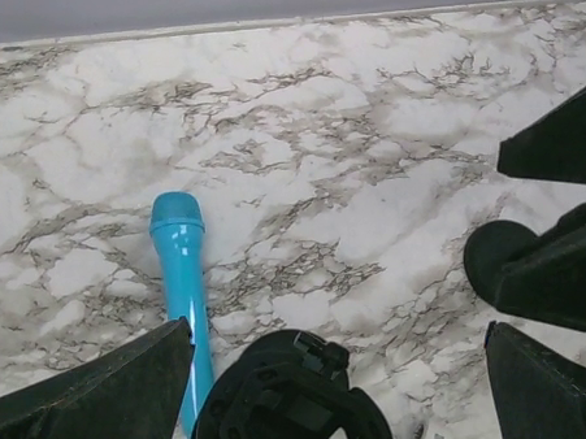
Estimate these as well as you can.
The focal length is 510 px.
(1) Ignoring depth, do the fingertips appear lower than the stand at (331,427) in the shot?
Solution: no
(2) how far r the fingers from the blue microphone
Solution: 33.0 centimeters
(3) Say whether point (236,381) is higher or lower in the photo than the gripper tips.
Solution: lower
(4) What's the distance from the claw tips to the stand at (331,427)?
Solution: 15.3 centimeters
